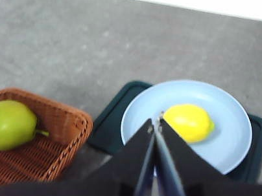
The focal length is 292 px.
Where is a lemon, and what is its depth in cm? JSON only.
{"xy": [189, 122], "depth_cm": 42.3}
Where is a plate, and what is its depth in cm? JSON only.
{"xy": [235, 132], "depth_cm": 45.9}
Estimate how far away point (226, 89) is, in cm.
56.2
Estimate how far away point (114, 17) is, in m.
0.812
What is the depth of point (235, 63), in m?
0.623
